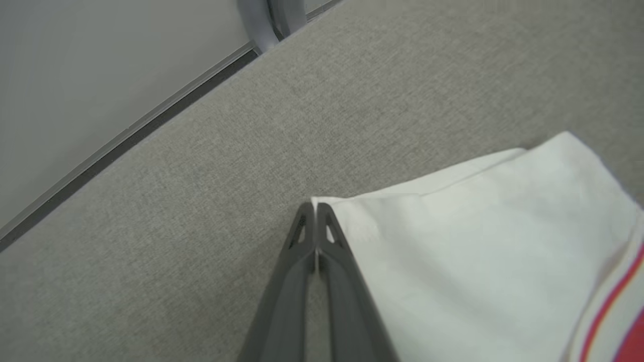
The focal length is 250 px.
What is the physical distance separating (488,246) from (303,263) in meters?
0.089

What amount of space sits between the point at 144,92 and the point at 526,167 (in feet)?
1.618

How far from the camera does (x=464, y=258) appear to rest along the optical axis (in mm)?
107

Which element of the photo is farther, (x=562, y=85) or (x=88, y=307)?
(x=562, y=85)

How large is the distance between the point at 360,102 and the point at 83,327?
7.06 inches

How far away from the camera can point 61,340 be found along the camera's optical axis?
10.9 centimetres

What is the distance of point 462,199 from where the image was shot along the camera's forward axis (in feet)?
0.385

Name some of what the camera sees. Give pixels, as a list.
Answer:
- grey post [271, 18]

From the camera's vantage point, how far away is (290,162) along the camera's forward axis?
0.127m

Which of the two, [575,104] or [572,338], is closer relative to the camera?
[572,338]

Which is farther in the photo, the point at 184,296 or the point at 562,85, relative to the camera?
the point at 562,85

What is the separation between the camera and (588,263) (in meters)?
0.101

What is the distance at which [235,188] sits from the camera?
124mm

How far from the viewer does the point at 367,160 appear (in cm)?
12.5

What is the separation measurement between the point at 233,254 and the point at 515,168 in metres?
0.145

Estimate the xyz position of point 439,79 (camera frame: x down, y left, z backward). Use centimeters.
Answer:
(-6.4, -6.7, -13.7)

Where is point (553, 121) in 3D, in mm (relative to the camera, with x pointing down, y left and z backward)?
(-39, -129, -129)

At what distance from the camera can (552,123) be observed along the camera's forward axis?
5.08 inches
